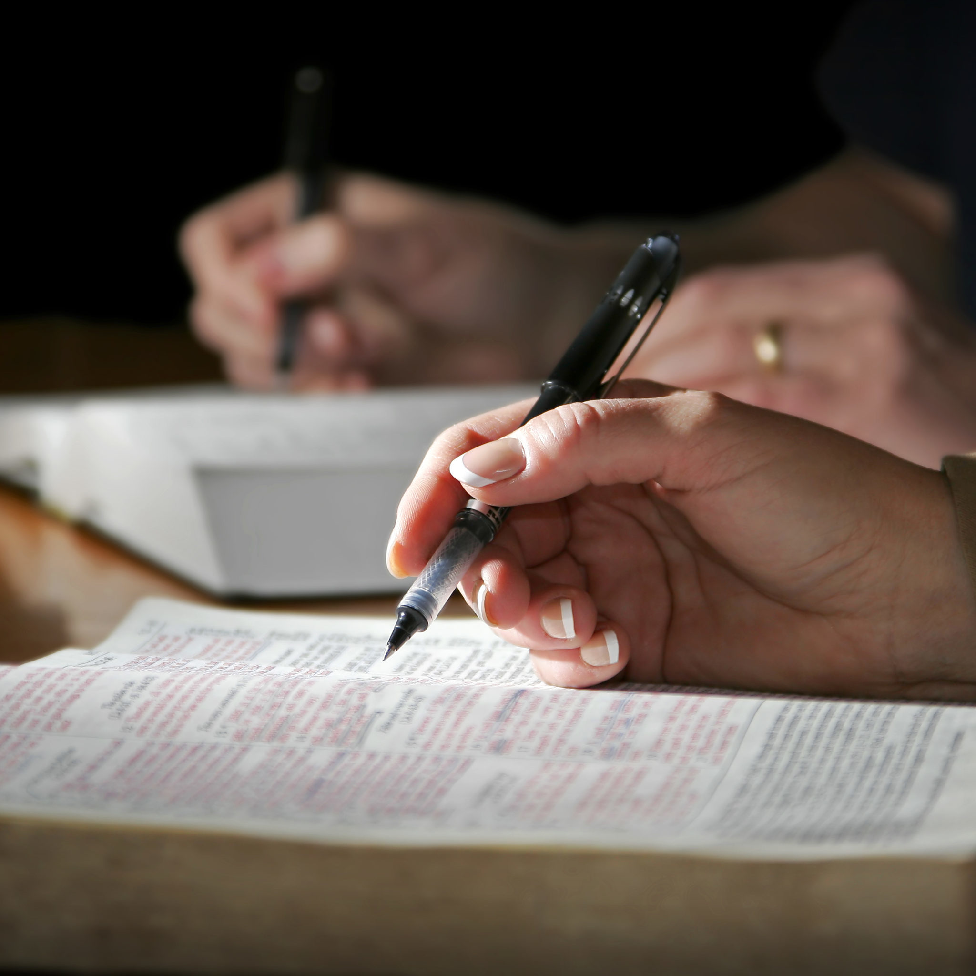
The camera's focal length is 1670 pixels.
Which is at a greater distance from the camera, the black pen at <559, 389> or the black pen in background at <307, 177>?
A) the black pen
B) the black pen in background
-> B)
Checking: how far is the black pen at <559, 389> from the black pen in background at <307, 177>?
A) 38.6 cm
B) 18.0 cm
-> A)
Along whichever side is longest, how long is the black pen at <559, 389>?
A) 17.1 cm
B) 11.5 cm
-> B)
